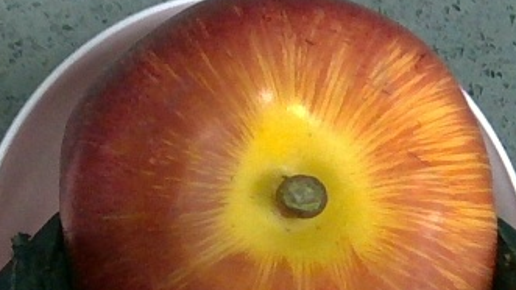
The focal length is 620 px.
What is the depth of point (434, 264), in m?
0.08
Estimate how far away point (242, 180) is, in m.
0.09
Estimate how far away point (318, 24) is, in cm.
9.1
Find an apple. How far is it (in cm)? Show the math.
Pixel: (279, 215)
Edge pixels: (72, 266), (491, 192)
Size in pixels = sqrt((491 - 72)^2 + (266 - 192)^2) = 425 px
Real size ≈ 6.0 cm
Distance from the camera = focal length * real size / size in pixels = 620 * 6.0 / 425 = 8.8 cm
